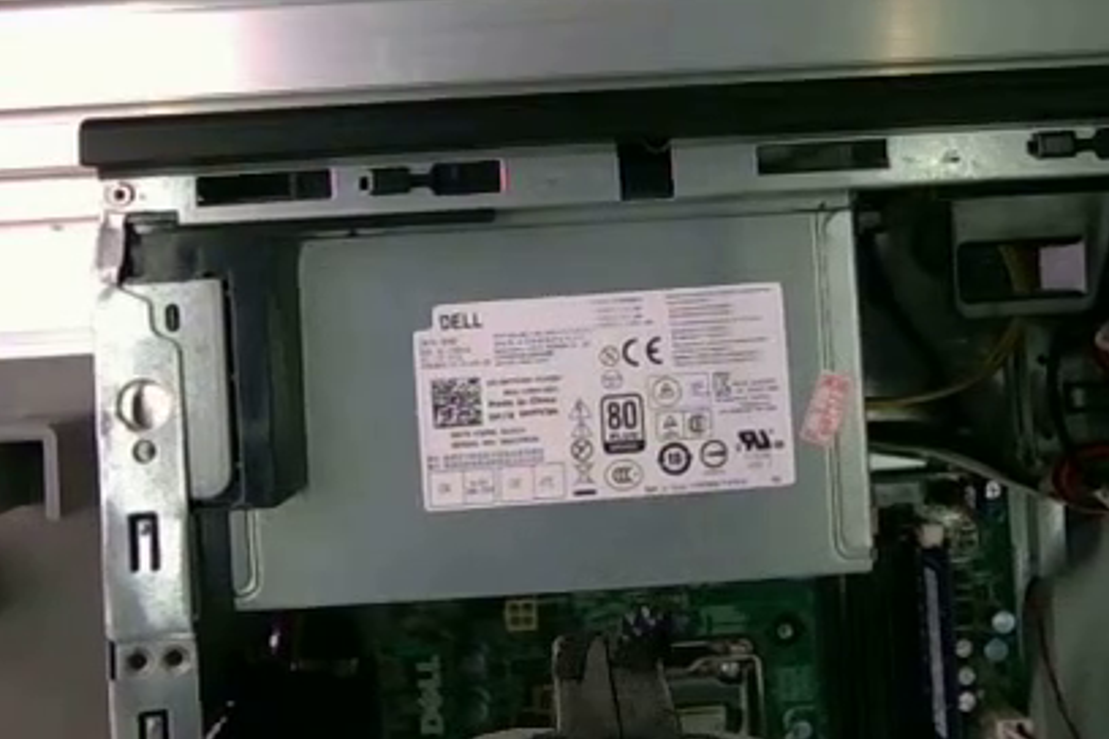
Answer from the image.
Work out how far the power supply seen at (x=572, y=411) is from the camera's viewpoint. 22.3 cm
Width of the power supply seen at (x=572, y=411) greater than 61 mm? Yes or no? yes
